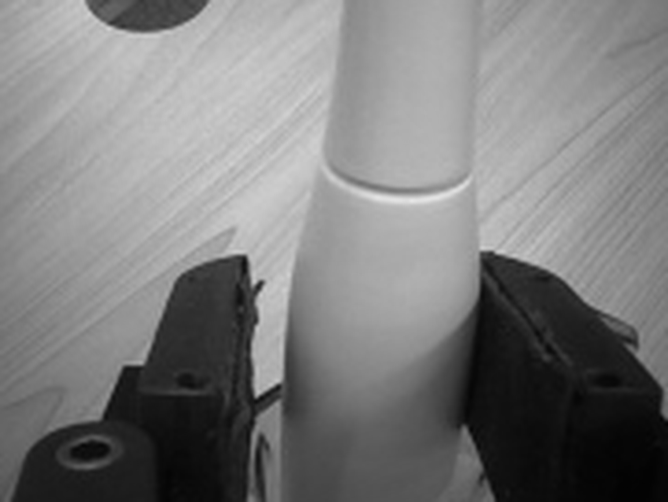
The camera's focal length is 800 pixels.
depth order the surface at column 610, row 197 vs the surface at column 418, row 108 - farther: surface at column 610, row 197
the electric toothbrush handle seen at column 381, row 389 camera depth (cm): 8.9
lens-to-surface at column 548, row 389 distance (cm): 7.7
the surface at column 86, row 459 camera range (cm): 7.0
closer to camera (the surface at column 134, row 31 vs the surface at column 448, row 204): surface at column 448, row 204
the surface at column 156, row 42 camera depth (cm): 29.5
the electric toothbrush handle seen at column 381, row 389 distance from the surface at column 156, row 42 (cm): 23.6
